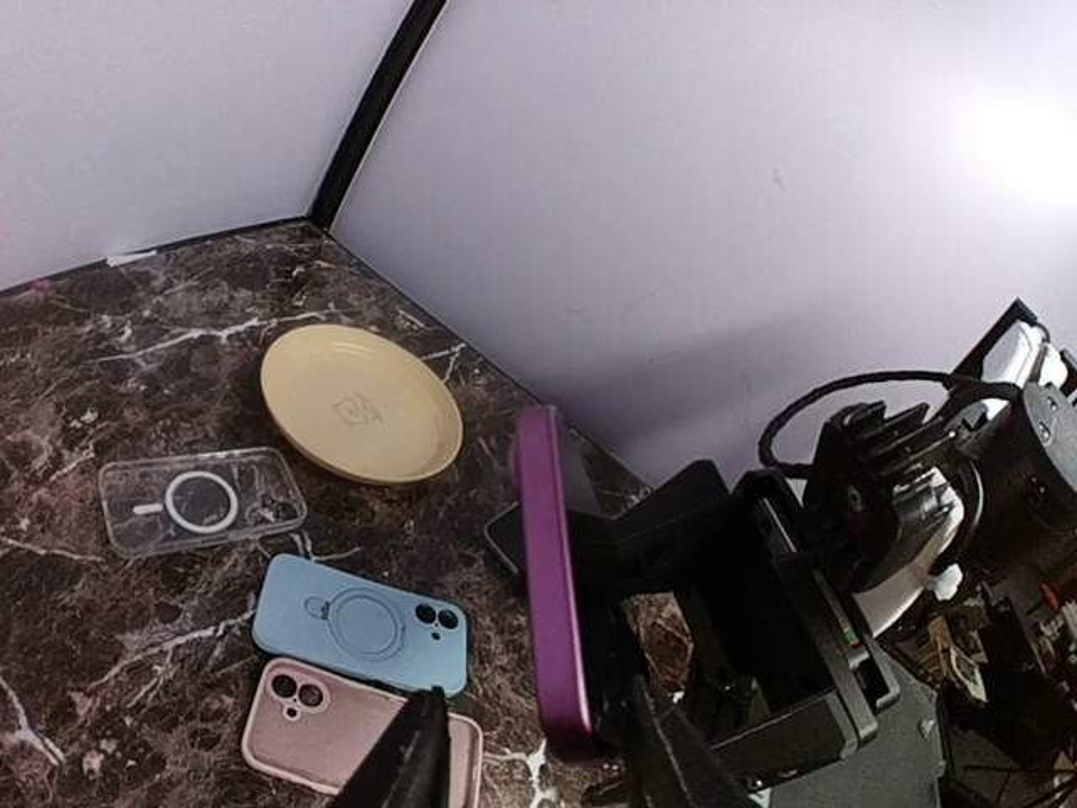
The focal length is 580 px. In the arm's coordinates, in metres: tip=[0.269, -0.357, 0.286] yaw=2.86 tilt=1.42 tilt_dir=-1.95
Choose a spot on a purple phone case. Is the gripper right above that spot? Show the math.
Purple phone case: at (544, 605)
Where the gripper would land: below the picture
Offset right in the picture ~ -0.002 m
Offset up in the picture ~ 0.020 m
Picture right, in the arm's axes = (cos(yaw), sin(yaw)) = (cos(2.86), sin(2.86)) = (-0.961, 0.278)
Picture up, in the arm's axes = (-sin(yaw), cos(yaw)) = (-0.278, -0.961)
Move = offset right * picture right + offset up * picture up = -0.002 * (-0.961, 0.278) + 0.020 * (-0.278, -0.961) = (-0.004, -0.020) m
Target = tip + move = (0.269, -0.357) + (-0.004, -0.020) = (0.265, -0.377) m
Length of the move = sqrt((-0.004)**2 + (-0.020)**2) = 0.02040 m
Lined up (within 0.02 m)? 0.02040 >= 0.02, so no
